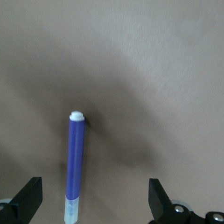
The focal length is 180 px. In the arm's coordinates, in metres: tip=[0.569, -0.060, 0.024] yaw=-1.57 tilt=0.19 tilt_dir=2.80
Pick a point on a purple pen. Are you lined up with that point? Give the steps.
Purple pen: at (75, 163)
Where the gripper would land: (99, 163)
Gap right in the picture ~ -0.025 m
Gap up in the picture ~ 0.004 m
Picture right, in the arm's axes = (cos(yaw), sin(yaw)) = (cos(-1.57), sin(-1.57)) = (0.001, -1.000)
Picture up, in the arm's axes = (-sin(yaw), cos(yaw)) = (1.000, 0.001)
Move = gap right * picture right + gap up * picture up = -0.025 * (0.001, -1.000) + 0.004 * (1.000, 0.001) = (0.004, 0.025) m
Goal = tip + move = (0.569, -0.060) + (0.004, 0.025) = (0.573, -0.035) m
Distance to move = sqrt(0.004**2 + 0.025**2) = 0.025 m
Lined up (within 0.02 m)? 0.025 >= 0.02, so no
